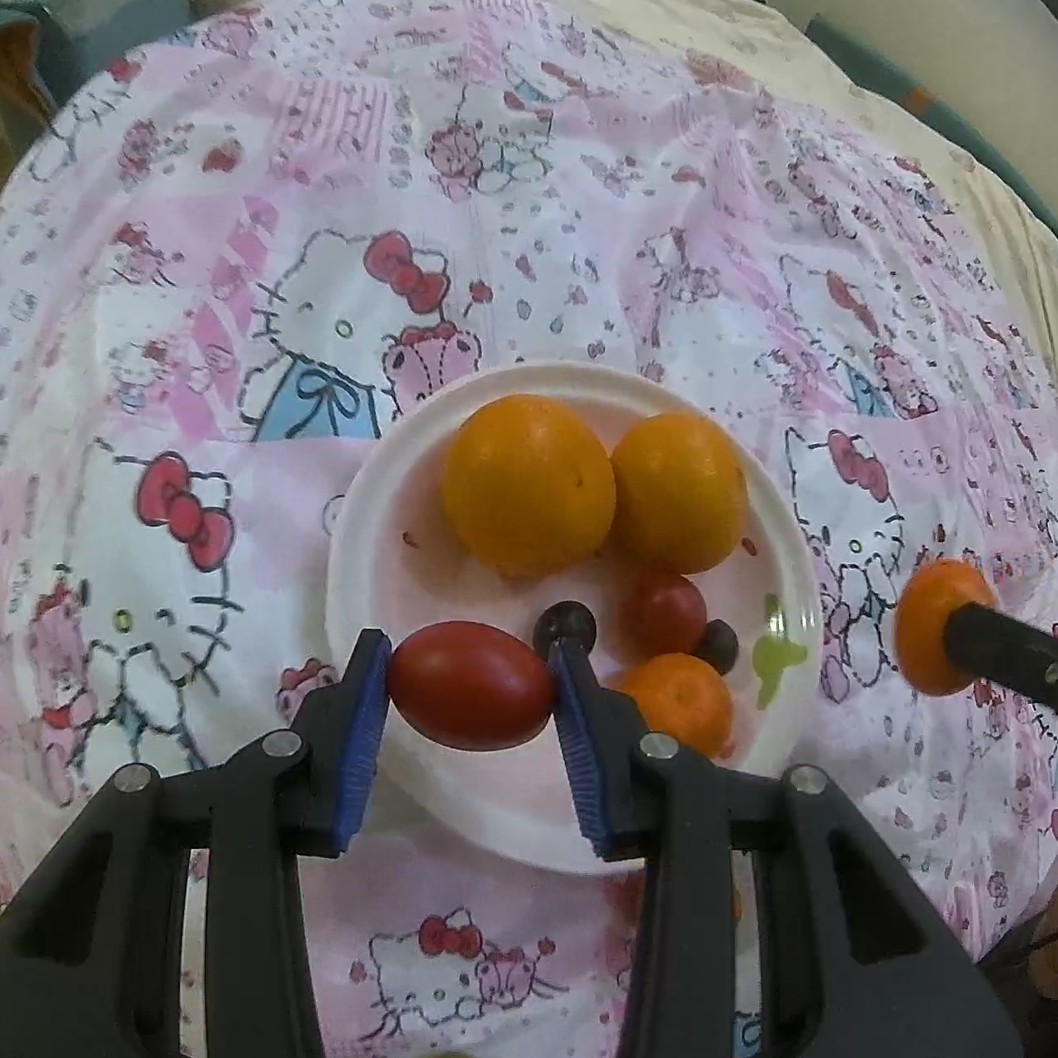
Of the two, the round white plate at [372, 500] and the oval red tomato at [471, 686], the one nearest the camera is the oval red tomato.
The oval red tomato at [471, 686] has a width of 1.5 in.
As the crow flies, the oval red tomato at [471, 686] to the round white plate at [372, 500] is 3.6 in.
